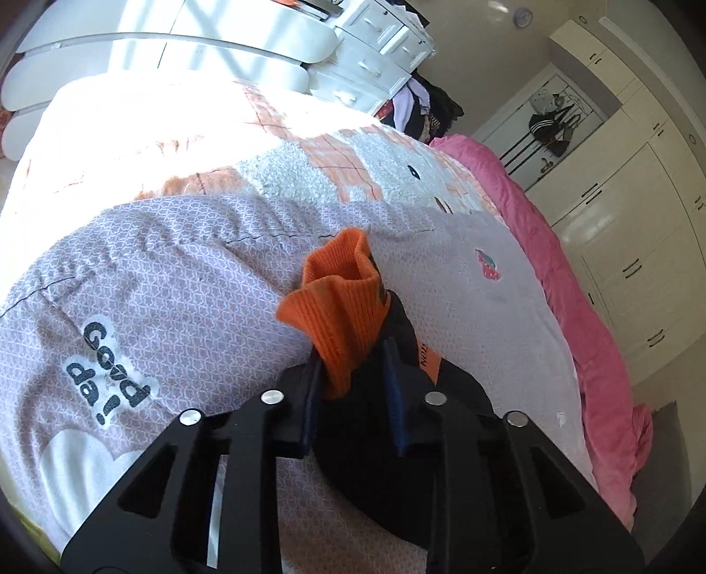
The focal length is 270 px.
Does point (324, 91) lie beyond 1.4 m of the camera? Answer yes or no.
No.

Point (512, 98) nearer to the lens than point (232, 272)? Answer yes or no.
No.

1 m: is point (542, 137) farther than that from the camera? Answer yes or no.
Yes.

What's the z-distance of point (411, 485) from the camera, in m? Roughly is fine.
0.10

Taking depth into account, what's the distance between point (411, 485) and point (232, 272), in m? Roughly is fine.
0.14

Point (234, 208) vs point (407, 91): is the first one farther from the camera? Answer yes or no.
No.

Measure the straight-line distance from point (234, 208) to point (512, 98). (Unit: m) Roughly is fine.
3.57

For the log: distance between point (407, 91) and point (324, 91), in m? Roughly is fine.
0.50

